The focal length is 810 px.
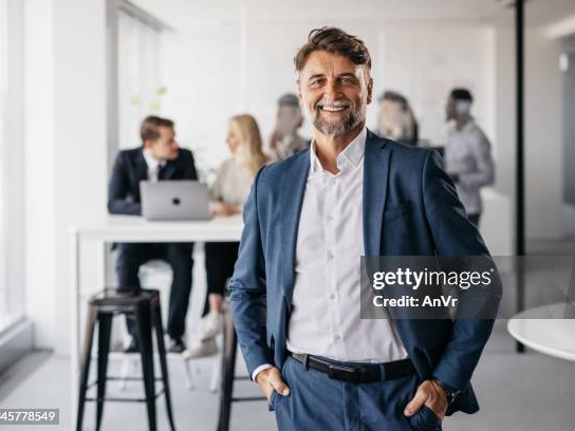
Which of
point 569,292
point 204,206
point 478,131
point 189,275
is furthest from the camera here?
point 478,131

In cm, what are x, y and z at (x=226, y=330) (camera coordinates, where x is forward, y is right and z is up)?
(341, -26, -48)

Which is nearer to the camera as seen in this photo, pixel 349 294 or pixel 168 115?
pixel 349 294

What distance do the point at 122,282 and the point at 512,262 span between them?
2.33m

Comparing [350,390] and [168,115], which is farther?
[168,115]

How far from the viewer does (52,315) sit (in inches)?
191

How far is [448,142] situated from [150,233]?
111 inches

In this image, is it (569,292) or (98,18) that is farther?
(98,18)

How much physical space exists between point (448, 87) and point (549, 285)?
11.5 ft

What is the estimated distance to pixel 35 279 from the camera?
487 cm

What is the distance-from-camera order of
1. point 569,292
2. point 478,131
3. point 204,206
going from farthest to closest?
point 478,131
point 204,206
point 569,292

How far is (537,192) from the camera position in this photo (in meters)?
7.53

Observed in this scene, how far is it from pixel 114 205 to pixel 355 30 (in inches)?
82.3

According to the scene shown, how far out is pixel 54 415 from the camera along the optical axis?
11.1ft

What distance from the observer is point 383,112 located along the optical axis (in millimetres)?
5641

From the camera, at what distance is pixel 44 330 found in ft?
16.0

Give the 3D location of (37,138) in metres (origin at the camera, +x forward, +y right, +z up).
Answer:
(4.74, -1.46, 0.45)

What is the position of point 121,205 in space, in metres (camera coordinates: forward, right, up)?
(4.13, -0.85, 0.05)

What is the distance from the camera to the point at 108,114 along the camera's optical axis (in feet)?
14.5

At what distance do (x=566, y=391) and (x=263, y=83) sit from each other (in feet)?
8.33

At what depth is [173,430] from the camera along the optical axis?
3478 millimetres

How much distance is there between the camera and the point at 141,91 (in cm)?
464

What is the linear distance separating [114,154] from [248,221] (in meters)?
2.68
